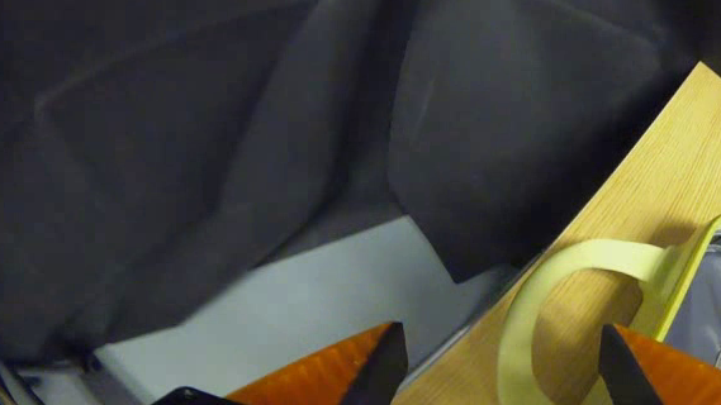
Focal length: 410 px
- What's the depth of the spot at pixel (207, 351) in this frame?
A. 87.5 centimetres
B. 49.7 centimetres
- A
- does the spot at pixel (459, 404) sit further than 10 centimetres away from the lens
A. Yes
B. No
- A
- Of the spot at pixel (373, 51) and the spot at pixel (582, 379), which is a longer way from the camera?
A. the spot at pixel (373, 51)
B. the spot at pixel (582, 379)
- A
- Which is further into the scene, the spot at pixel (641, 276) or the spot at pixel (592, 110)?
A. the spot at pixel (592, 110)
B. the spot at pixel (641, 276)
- A
